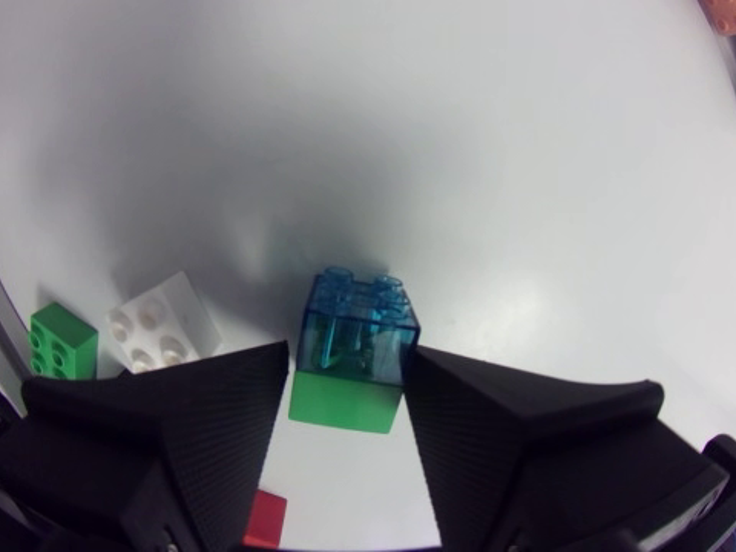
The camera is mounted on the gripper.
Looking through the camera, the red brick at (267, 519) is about 0.136 meters away.
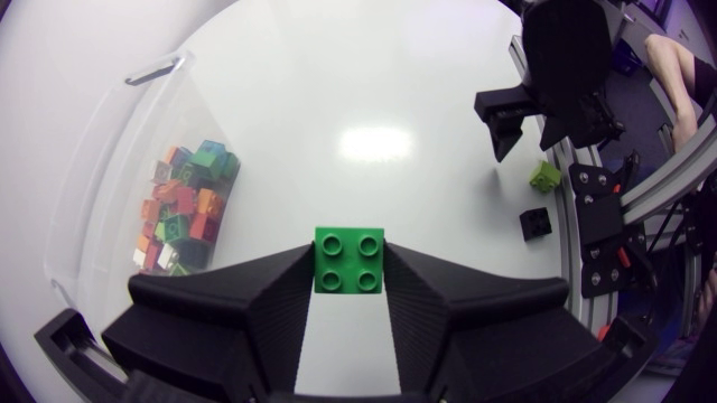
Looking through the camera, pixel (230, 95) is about 0.403 meters away.
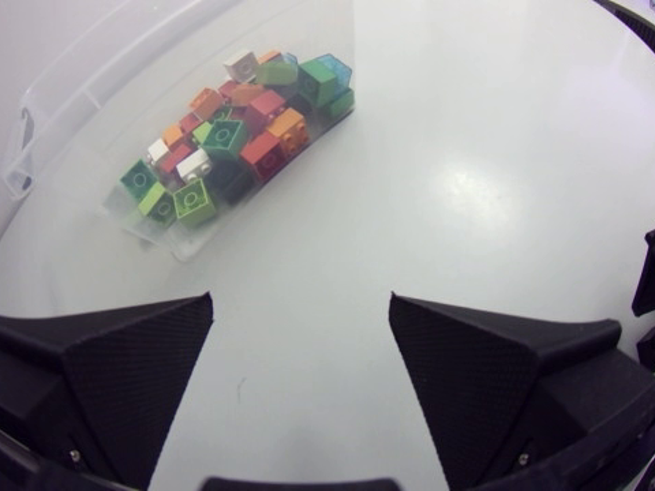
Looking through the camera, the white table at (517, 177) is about 0.231 meters away.
